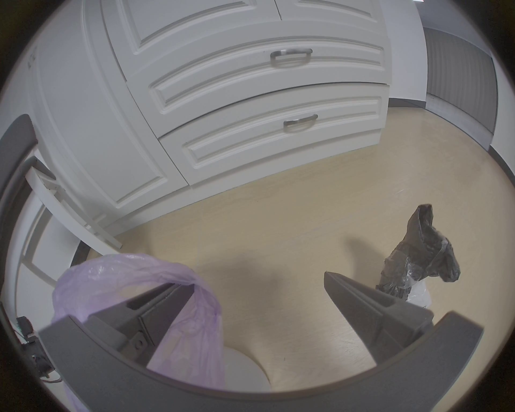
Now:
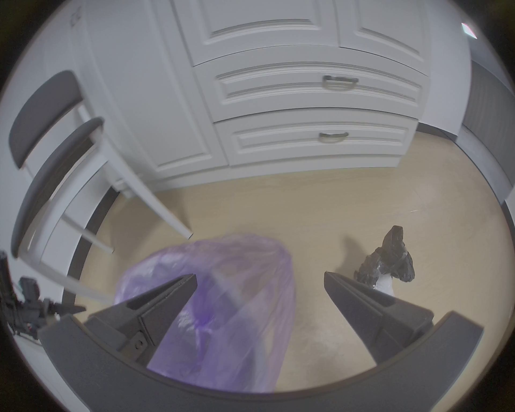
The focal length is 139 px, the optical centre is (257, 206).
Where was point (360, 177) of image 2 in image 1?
[344, 163]
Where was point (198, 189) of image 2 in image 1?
[164, 220]
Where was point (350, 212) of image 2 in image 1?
[344, 206]
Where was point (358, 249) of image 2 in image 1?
[368, 250]
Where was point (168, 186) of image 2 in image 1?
[134, 223]
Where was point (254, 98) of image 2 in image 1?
[196, 98]
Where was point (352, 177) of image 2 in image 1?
[334, 166]
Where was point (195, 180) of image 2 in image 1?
[159, 210]
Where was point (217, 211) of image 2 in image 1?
[185, 242]
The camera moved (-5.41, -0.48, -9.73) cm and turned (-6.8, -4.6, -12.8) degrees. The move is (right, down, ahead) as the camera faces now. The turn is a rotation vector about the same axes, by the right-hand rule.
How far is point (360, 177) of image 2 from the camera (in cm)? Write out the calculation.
Same point in image 1: (344, 163)
Lens distortion: too large to triangulate
Depth ≈ 49.2 cm
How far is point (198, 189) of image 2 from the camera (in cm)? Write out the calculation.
Same point in image 1: (164, 220)
Lens distortion: too large to triangulate
Depth ≈ 61.7 cm
